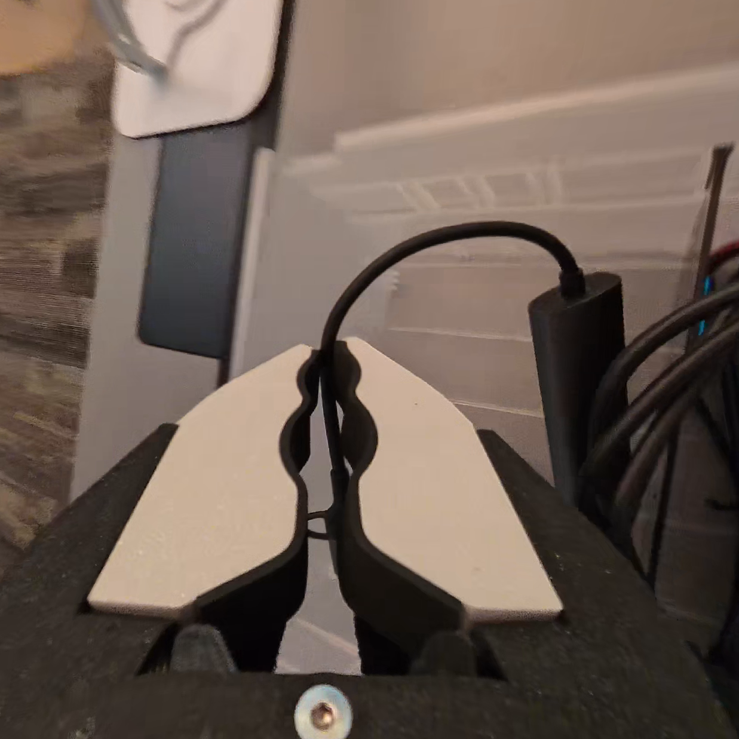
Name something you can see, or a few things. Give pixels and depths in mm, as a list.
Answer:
- hub [578,365]: 136 mm

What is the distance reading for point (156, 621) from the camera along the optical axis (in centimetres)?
5.9

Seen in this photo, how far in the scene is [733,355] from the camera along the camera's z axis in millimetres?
189

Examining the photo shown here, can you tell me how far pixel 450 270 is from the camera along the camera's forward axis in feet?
0.829

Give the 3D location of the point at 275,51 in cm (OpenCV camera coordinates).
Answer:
(-6.4, -20.7, 31.5)

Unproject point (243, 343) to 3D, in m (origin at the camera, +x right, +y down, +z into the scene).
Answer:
(-0.086, -0.017, 0.315)

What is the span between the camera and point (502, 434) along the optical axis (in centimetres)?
23.7

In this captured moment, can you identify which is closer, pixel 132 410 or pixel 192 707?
pixel 192 707

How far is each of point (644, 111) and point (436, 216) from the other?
0.090 meters

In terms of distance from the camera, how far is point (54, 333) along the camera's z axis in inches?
66.75

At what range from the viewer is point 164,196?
1.180ft

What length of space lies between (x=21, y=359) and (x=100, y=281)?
182.9 centimetres

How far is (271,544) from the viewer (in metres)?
0.070

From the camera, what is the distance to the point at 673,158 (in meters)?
0.150

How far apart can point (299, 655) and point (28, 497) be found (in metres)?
2.004

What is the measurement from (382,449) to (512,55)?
0.237m

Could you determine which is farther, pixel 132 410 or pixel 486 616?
pixel 132 410
